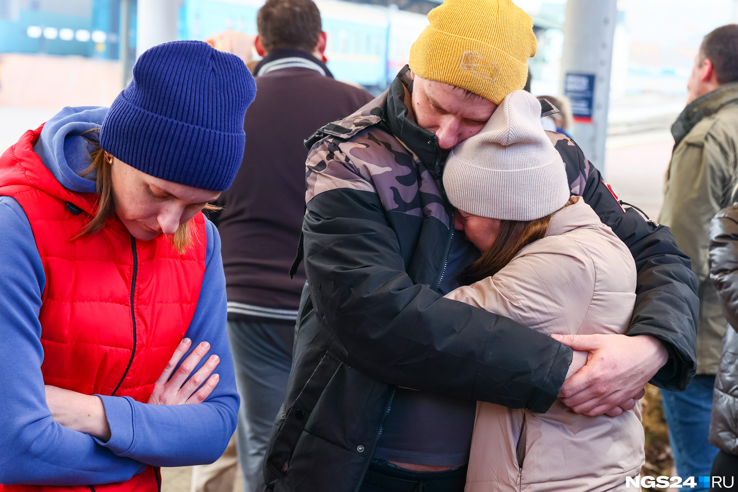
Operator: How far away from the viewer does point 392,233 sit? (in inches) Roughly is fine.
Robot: 64
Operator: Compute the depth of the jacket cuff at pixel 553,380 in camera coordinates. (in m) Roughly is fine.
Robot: 1.53
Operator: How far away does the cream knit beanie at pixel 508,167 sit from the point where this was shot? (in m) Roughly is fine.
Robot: 1.61
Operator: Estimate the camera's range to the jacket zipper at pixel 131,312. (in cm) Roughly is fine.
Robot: 153
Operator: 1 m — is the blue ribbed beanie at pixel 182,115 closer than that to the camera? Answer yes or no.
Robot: No.
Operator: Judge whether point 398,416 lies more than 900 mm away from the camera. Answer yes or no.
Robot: Yes.
